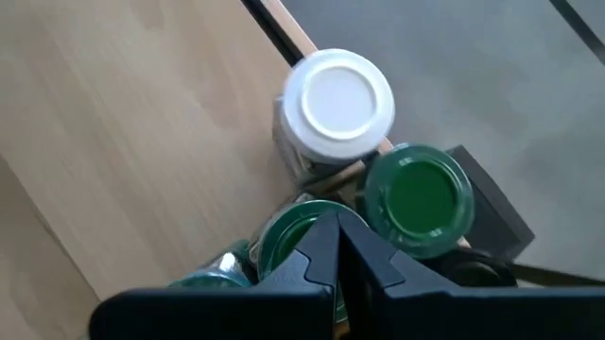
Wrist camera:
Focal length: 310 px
[request] Which way in the image, up or down, should the robot move the green-lidded jar seen at (x=414, y=203) to put it at the white lid seen at (x=337, y=99)?
[reply] up
[request] The green-lidded jar seen at (x=414, y=203) is fixed in place; which horizontal direction should the green lid seen at (x=293, y=221) be shifted to reach it?
[reply] right
[request] Is the width of the white lid seen at (x=337, y=99) small enough for fingers that open to 1.9 centimetres?
[reply] nope
[request] Quick one: in the image, is the white lid seen at (x=337, y=99) down or up from the green lid seen at (x=293, y=221)?
[reply] up
